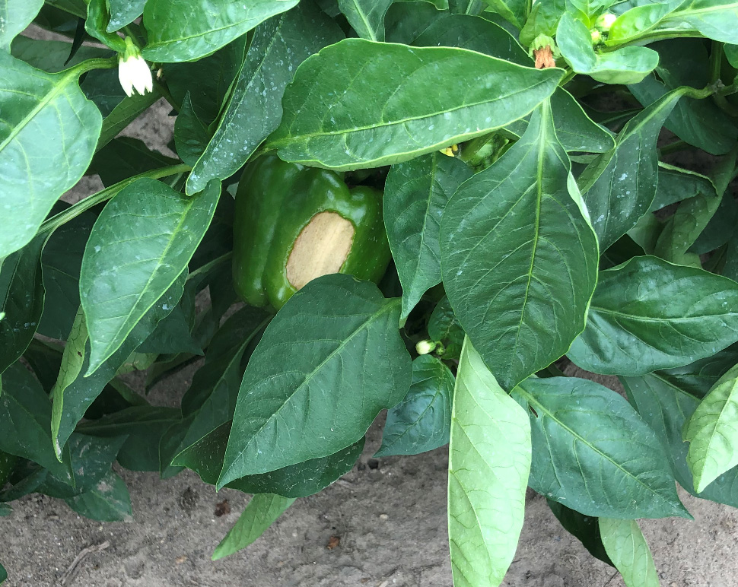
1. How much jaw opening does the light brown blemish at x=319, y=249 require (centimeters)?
I'd estimate 3.1 centimeters.
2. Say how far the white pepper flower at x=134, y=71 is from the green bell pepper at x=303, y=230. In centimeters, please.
Estimated: 14.5 centimeters.
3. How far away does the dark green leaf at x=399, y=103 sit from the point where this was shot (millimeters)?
Maybe 416 millimeters.
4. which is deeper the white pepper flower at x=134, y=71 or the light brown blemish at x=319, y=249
The light brown blemish is further.
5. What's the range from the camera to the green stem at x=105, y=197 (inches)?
About 20.0 inches from the camera.
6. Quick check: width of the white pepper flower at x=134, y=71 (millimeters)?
Maybe 15 millimeters.
